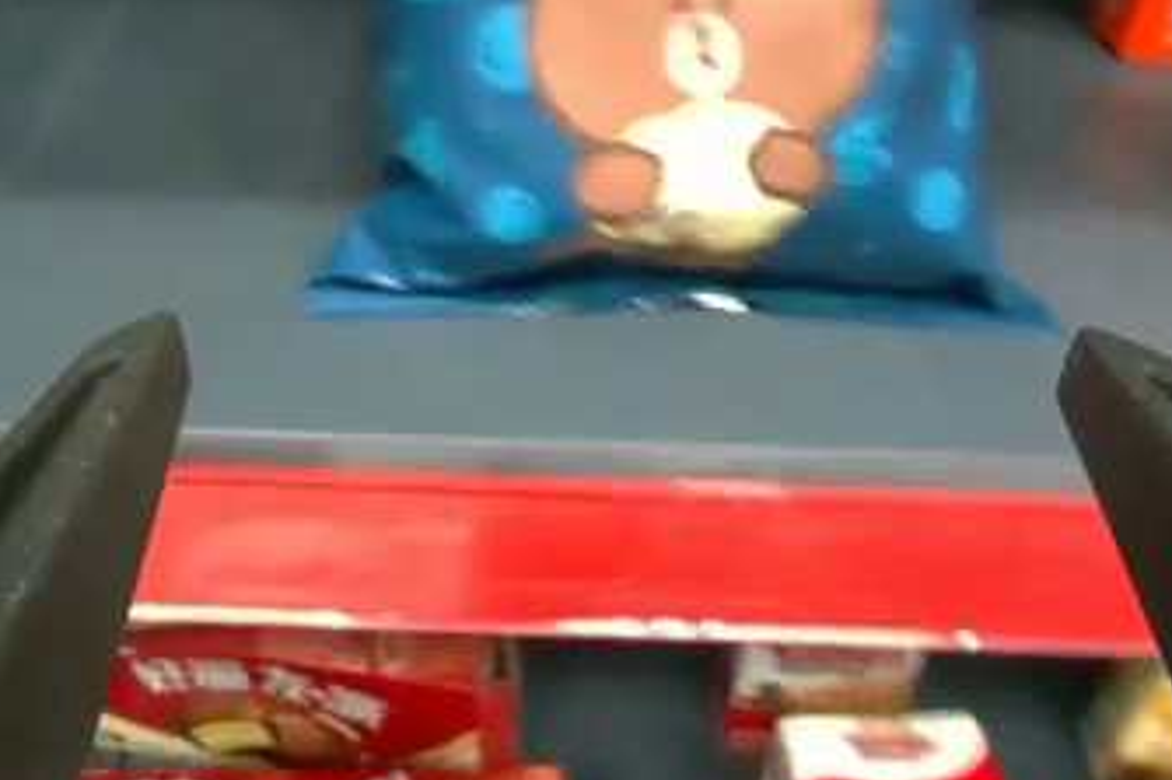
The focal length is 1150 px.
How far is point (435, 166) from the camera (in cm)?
29.7
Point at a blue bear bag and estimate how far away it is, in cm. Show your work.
Pixel: (676, 1)
Edges: (381, 33), (972, 44)
Size in pixels = sqrt((972 - 381)^2 + (44 - 33)^2) = 591 px
Actual size ≈ 15.6 cm
Distance from the camera = focal length * actual size / size in pixels = 1150 * 15.6 / 591 = 30.4 cm
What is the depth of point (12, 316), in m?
0.318
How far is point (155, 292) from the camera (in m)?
0.328
